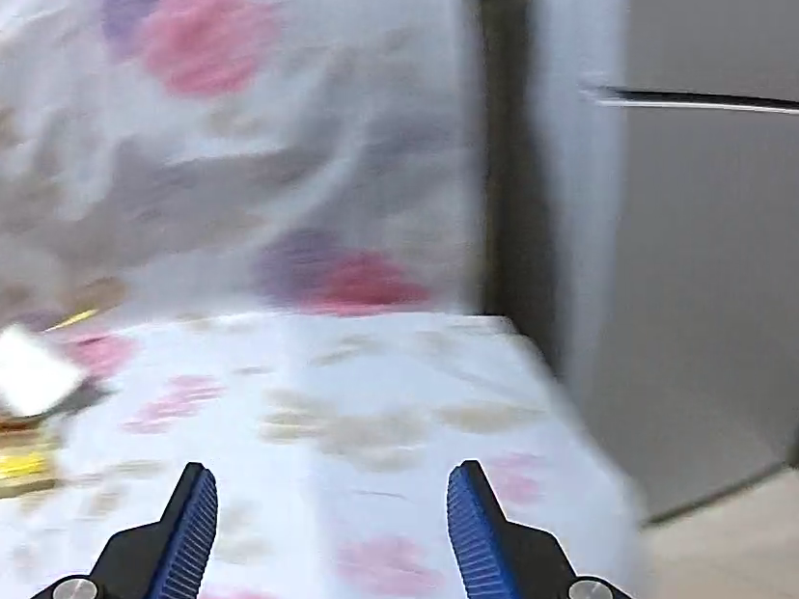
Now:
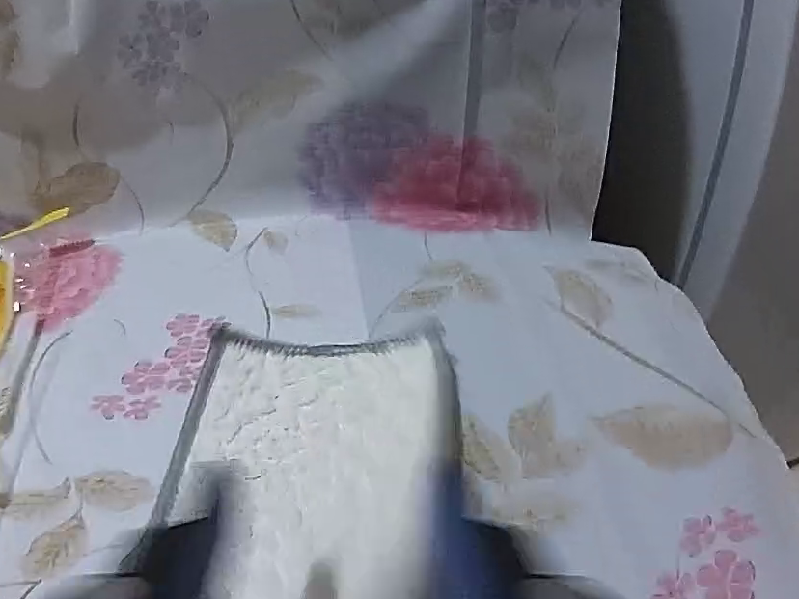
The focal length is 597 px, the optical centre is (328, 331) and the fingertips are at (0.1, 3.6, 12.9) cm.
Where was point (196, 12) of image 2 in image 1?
[182, 172]
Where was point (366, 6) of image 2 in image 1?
[295, 165]
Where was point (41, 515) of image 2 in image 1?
[95, 485]
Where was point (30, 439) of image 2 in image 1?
[83, 447]
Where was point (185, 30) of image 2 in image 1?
[175, 185]
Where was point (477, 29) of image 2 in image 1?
[372, 174]
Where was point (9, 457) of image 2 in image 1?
[69, 457]
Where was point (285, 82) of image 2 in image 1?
[243, 220]
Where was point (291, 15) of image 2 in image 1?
[246, 174]
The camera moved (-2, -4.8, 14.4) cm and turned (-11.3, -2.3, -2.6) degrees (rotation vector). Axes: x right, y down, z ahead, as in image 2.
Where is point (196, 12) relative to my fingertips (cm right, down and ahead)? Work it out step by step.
Match in image 1: (182, 172)
Lens distortion: too large to triangulate
Depth ≈ 27.4 cm
Right of the camera ≈ -6.9 cm
Down from the camera ≈ -16.7 cm
Offset = (right, down, depth) - fingertips = (-6.9, -16.7, 27.4) - (0.1, 3.6, 12.9) = (-7.0, -20.3, 14.5) cm
Between the fingers? no
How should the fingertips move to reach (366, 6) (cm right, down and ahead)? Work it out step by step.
Match in image 1: (295, 165)
Lens distortion: too large to triangulate
Depth ≈ 27.3 cm
Right of the camera ≈ 1.9 cm
Down from the camera ≈ -16.7 cm
Offset = (right, down, depth) - fingertips = (1.9, -16.7, 27.3) - (0.1, 3.6, 12.9) = (1.8, -20.3, 14.4) cm
Between the fingers? no
